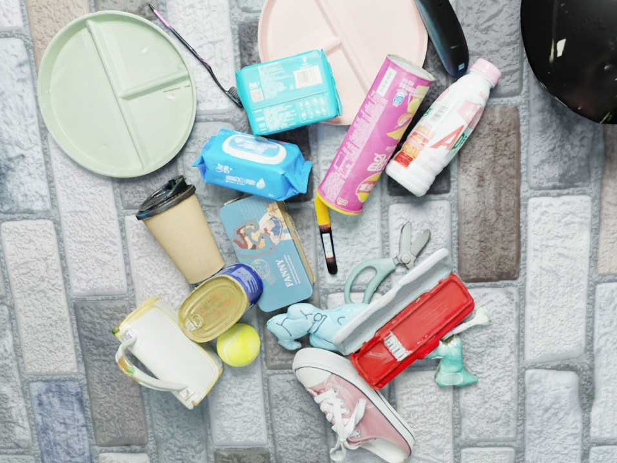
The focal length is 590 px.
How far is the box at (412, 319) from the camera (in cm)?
83.4
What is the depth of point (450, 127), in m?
0.772
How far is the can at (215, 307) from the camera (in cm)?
84.7
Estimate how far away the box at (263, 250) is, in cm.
86.0
